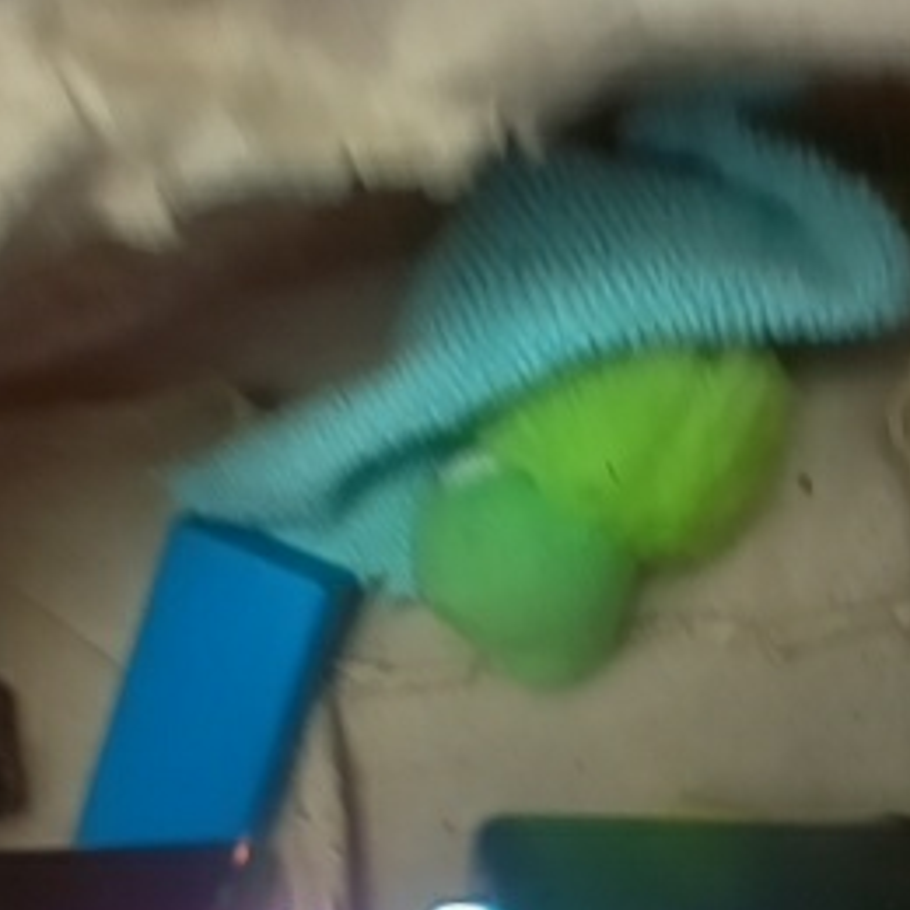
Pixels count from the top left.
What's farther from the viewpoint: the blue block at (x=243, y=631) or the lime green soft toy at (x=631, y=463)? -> That's the blue block.
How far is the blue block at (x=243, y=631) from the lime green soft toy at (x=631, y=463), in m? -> They're about 0.086 m apart.
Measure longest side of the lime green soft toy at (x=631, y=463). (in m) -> Roughly 0.065 m at its longest.
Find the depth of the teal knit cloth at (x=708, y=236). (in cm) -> Close to 16.4 cm.
